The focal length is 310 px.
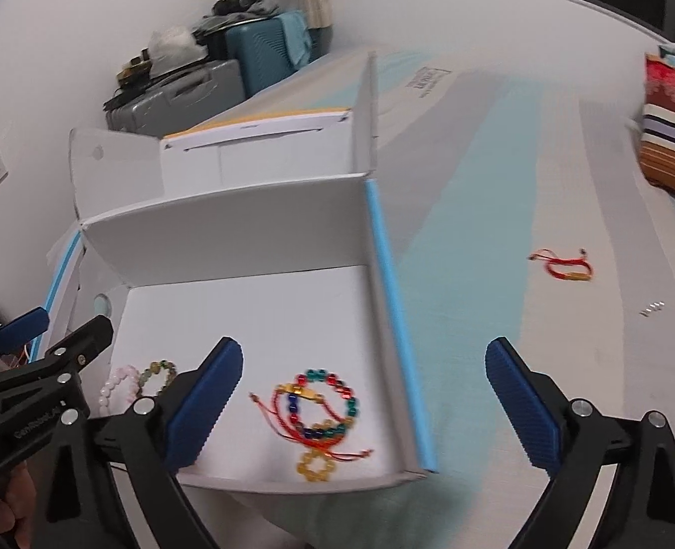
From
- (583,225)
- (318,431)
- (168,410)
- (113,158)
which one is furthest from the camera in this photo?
(583,225)

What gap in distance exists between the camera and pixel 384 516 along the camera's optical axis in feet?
0.621

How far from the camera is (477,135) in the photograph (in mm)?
582

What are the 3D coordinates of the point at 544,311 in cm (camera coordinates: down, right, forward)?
(4.4, 22.5, 28.2)

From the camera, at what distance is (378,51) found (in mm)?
989

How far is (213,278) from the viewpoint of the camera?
347 millimetres

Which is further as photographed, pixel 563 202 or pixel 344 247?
pixel 563 202

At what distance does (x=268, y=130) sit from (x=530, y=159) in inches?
20.12

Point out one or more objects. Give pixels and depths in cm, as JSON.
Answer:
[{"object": "white box", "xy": [239, 216], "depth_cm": 28.0}, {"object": "bed", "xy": [534, 180], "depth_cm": 46.2}]

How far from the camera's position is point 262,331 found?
30.5 centimetres

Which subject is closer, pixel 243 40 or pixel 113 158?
pixel 113 158

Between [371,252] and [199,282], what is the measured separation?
0.701 feet

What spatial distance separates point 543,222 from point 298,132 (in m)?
0.407

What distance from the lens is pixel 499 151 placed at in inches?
21.09

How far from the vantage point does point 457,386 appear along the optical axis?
0.819 ft

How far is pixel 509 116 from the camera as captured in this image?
2.147 feet

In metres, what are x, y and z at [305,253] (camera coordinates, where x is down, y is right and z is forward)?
(-0.022, -0.034, 0.324)

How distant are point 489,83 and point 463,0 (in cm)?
37.2
